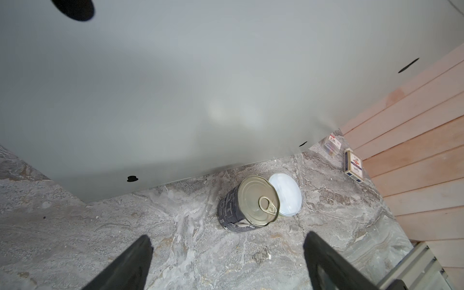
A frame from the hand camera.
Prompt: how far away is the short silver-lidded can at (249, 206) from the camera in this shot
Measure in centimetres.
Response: 24.3 cm

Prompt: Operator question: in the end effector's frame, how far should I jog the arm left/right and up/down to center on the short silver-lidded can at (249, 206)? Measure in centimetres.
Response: 3.4 cm right, then 9.4 cm down

